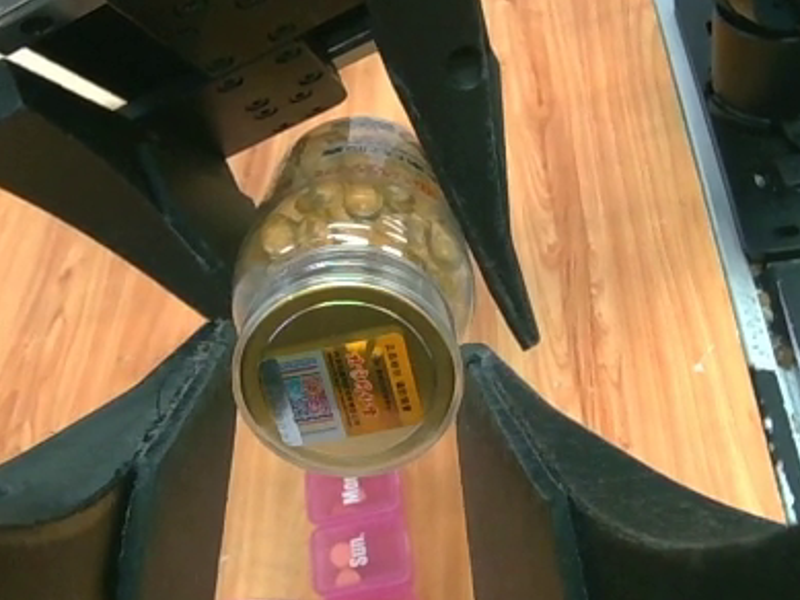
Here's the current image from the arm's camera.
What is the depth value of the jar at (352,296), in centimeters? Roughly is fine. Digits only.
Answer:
13
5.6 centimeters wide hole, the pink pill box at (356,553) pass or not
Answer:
yes
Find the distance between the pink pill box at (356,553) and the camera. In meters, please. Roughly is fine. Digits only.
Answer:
0.31
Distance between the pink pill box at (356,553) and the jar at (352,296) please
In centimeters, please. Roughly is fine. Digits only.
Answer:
21
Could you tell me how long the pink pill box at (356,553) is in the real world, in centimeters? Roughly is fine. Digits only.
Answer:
4
